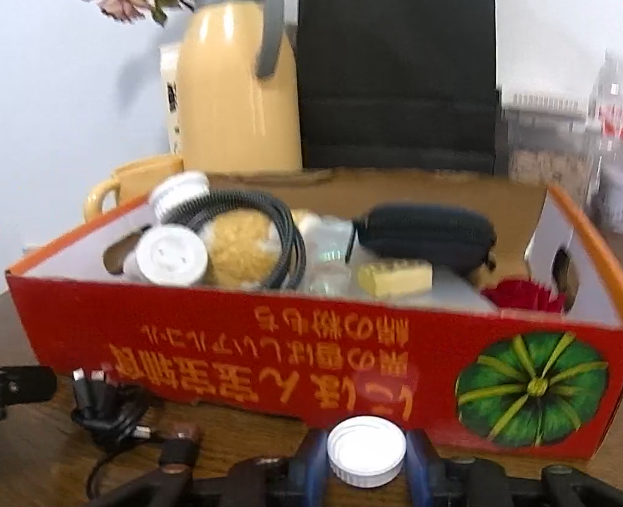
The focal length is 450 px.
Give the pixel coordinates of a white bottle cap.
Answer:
[365,450]

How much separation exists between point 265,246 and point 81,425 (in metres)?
0.14

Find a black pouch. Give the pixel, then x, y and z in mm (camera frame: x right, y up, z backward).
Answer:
(425, 232), at (54, 11, -208)

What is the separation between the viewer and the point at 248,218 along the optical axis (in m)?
0.26

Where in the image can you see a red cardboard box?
[306, 346]

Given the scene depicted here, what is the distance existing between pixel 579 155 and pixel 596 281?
332 millimetres

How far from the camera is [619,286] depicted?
14.9cm

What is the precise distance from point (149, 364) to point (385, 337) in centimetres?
12.0

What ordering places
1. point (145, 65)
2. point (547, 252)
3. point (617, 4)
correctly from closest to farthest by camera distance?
point (547, 252) < point (617, 4) < point (145, 65)

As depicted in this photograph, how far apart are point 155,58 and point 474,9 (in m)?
0.58

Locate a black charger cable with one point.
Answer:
[115, 412]

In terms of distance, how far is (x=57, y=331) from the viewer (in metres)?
0.22

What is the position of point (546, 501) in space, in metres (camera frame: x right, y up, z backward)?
(0.047, -0.049, -0.070)

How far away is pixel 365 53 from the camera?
0.52 meters

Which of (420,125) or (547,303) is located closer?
(547,303)

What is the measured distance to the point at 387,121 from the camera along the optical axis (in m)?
0.53

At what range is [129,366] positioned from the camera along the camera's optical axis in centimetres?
21.1

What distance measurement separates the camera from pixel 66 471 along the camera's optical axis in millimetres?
171

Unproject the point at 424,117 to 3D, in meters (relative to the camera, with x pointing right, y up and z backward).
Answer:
(0.130, 0.168, -0.508)

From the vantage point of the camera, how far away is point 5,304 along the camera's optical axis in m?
0.37

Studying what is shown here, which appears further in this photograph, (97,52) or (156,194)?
(97,52)
